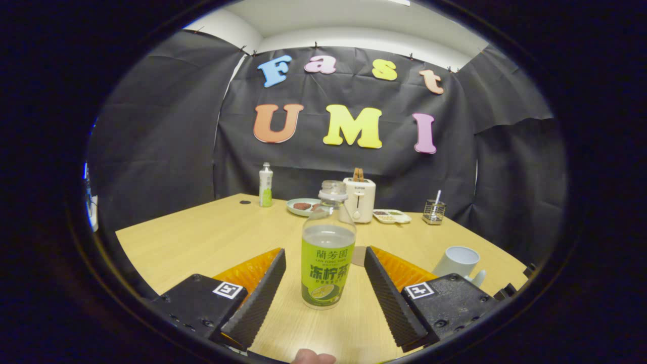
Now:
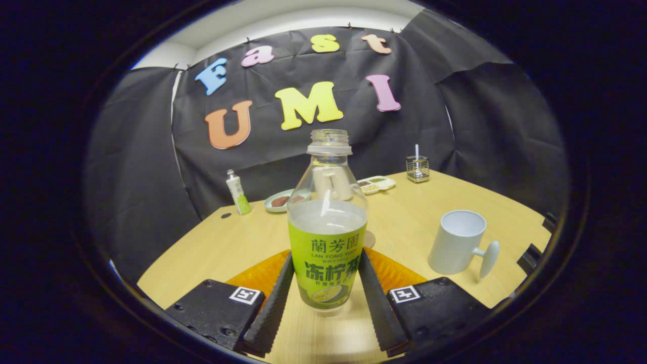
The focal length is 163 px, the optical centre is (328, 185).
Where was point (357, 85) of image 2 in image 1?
[402, 119]
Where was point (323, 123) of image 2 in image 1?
[362, 148]
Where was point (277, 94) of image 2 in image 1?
[328, 107]
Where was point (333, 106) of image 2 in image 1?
[375, 135]
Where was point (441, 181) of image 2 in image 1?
[451, 228]
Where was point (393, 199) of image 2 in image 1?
[405, 232]
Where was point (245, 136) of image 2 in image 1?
[287, 137]
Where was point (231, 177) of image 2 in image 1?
[266, 169]
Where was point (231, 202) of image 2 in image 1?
[255, 192]
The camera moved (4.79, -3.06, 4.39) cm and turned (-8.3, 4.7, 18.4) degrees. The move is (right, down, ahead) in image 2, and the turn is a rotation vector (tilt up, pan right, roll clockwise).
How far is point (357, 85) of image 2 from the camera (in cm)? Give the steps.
Same point in image 1: (402, 119)
Lens distortion: too large to triangulate
Depth ≈ 76.2 cm
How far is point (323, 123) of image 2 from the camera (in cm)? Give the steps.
Same point in image 1: (362, 148)
Lens distortion: too large to triangulate
Depth ≈ 80.8 cm
